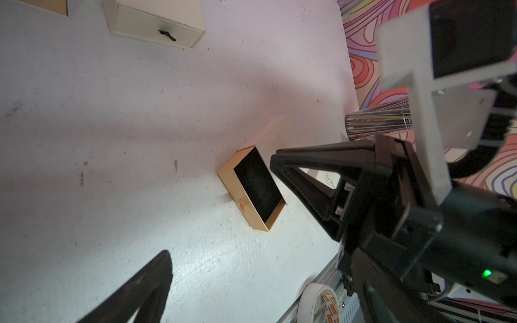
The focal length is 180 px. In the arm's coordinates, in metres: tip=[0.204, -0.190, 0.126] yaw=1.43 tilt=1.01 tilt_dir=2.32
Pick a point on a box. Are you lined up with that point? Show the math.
Box: pixel (261, 195)
Going straight down, the gripper lands at: (175, 236)
Offset right in the picture ~ 0.093 m
Offset up in the picture ~ 0.038 m
Picture right, in the arm's axes = (cos(yaw), sin(yaw)) = (cos(1.43), sin(1.43)) = (0.140, 0.990)
Picture up, in the arm's axes = (-sin(yaw), cos(yaw)) = (-0.990, 0.140)
Move = offset right * picture right + offset up * picture up = 0.093 * (0.140, 0.990) + 0.038 * (-0.990, 0.140) = (-0.025, 0.097) m
Goal = tip + move = (0.204, -0.190) + (-0.025, 0.097) = (0.179, -0.093) m
Distance to move = sqrt((-0.025)**2 + 0.097**2) = 0.100 m
Lined up (within 0.02 m)? 0.100 >= 0.02, so no
